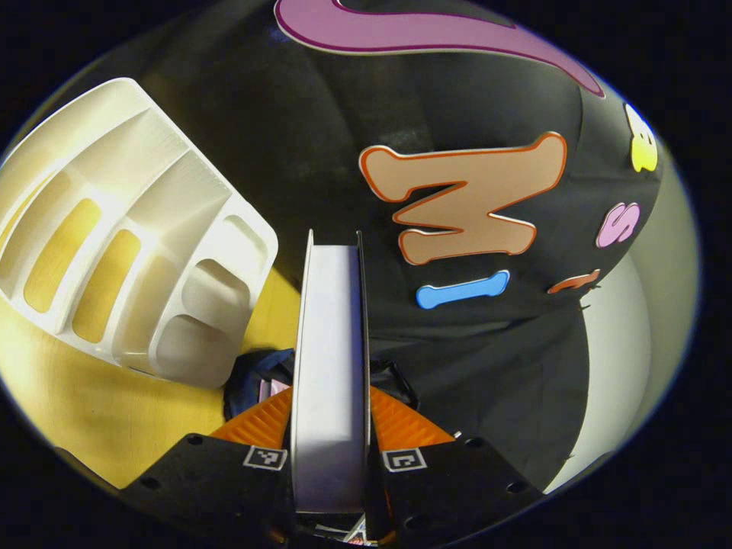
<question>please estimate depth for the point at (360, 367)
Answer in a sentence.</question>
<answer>The point at (360, 367) appears at a camera distance of 10.9 cm.</answer>
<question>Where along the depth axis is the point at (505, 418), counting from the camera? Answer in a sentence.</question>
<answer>The range from the camera to the point at (505, 418) is 77.9 cm.</answer>
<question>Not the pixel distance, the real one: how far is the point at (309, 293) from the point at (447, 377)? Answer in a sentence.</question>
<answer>The point at (447, 377) lies at a distance from the point at (309, 293) of about 105.6 cm.</answer>
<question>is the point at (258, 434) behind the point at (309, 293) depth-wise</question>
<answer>nope</answer>
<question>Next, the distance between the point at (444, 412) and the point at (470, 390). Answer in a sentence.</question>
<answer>The direct distance between the point at (444, 412) and the point at (470, 390) works out to 15.9 cm.</answer>
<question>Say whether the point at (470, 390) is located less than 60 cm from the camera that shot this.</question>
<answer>nope</answer>
